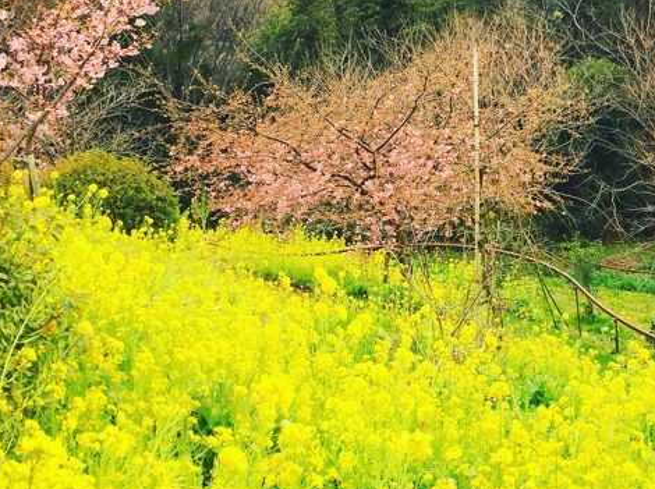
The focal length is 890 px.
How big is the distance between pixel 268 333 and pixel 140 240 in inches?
180

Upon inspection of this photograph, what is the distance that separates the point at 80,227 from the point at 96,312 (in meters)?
2.82

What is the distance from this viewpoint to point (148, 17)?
892 inches

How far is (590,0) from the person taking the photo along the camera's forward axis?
2597 centimetres

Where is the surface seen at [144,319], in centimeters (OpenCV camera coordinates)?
(-102, 42, 497)

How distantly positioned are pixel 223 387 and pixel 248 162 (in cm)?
1043

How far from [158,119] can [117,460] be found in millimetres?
19282

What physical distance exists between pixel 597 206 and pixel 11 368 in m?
22.0

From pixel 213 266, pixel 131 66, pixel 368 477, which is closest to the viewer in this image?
pixel 368 477

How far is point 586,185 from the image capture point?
24586 millimetres

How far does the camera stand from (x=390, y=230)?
11.2m

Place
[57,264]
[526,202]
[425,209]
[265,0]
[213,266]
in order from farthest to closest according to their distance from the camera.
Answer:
[265,0] > [526,202] > [425,209] > [213,266] > [57,264]

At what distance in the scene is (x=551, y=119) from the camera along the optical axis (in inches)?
727

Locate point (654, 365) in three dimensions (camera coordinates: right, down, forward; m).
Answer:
(2.42, 0.90, 6.62)

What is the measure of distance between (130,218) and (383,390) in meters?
7.42

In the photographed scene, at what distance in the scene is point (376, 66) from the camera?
929 inches

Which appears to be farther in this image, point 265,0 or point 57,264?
point 265,0

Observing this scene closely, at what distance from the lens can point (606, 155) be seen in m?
24.1

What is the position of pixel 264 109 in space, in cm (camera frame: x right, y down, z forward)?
(-129, -276, 1811)

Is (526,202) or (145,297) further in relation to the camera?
(526,202)

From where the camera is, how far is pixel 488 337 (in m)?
5.93

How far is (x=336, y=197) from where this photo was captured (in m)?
12.1
